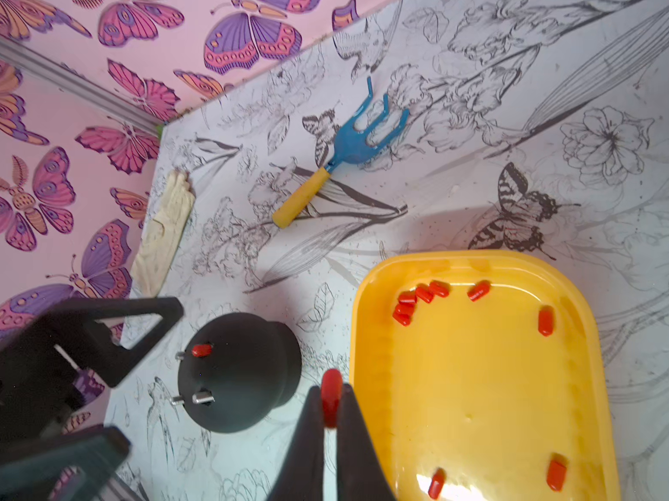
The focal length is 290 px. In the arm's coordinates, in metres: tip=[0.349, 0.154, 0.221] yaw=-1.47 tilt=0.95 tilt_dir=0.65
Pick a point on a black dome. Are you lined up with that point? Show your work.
Black dome: at (235, 374)
Spot straight below the gripper: (469, 362)
Offset right in the picture ≈ -0.195 m
Offset up in the picture ≈ -0.016 m
Picture right, in the arm's axes = (cos(yaw), sin(yaw)) = (cos(-1.47), sin(-1.47)) = (0.101, -0.995)
Picture up, in the arm's axes = (-sin(yaw), cos(yaw)) = (0.995, 0.101)
Move = offset right × picture right + offset up × picture up = -0.195 × (0.101, -0.995) + (-0.016) × (0.995, 0.101) = (-0.036, 0.192) m
Target = tip + move = (0.349, 0.154) + (-0.036, 0.192) = (0.313, 0.346) m
Distance to move = √((-0.036)² + 0.192²) = 0.195 m
Lined up (within 0.02 m)? 0.195 ≥ 0.02, so no
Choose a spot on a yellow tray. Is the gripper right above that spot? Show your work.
Yellow tray: at (482, 387)
Spot straight below the gripper: (469, 362)
Offset right in the picture ≈ 0.007 m
Offset up in the picture ≈ -0.019 m
Picture right, in the arm's axes = (cos(yaw), sin(yaw)) = (cos(-1.47), sin(-1.47)) = (0.101, -0.995)
Picture up, in the arm's axes = (-sin(yaw), cos(yaw)) = (0.995, 0.101)
Move = offset right × picture right + offset up × picture up = 0.007 × (0.101, -0.995) + (-0.019) × (0.995, 0.101) = (-0.018, -0.009) m
Target = tip + move = (0.349, 0.154) + (-0.018, -0.009) = (0.331, 0.145) m
Distance to move = √((-0.018)² + (-0.009)²) = 0.02012 m
Lined up (within 0.02 m)? 0.02012 ≥ 0.02, so no
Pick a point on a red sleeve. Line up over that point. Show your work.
Red sleeve: at (202, 350)
Spot straight below the gripper: (469, 362)
Offset right in the picture ≈ -0.220 m
Offset up in the picture ≈ 0.004 m
Picture right, in the arm's axes = (cos(yaw), sin(yaw)) = (cos(-1.47), sin(-1.47)) = (0.101, -0.995)
Picture up, in the arm's axes = (-sin(yaw), cos(yaw)) = (0.995, 0.101)
Move = offset right × picture right + offset up × picture up = -0.220 × (0.101, -0.995) + 0.004 × (0.995, 0.101) = (-0.018, 0.219) m
Target = tip + move = (0.349, 0.154) + (-0.018, 0.219) = (0.331, 0.373) m
Distance to move = √((-0.018)² + 0.219²) = 0.220 m
Lined up to begin with (within 0.02 m)? 0.220 ≥ 0.02, so no
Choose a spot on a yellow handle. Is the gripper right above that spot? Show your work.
Yellow handle: at (302, 198)
Spot straight below the gripper: (469, 362)
Offset right in the picture ≈ -0.180 m
Offset up in the picture ≈ 0.184 m
Picture right, in the arm's axes = (cos(yaw), sin(yaw)) = (cos(-1.47), sin(-1.47)) = (0.101, -0.995)
Picture up, in the arm's axes = (-sin(yaw), cos(yaw)) = (0.995, 0.101)
Move = offset right × picture right + offset up × picture up = -0.180 × (0.101, -0.995) + 0.184 × (0.995, 0.101) = (0.165, 0.198) m
Target = tip + move = (0.349, 0.154) + (0.165, 0.198) = (0.514, 0.352) m
Distance to move = √(0.165² + 0.198²) = 0.258 m
Lined up (within 0.02 m)? 0.258 ≥ 0.02, so no
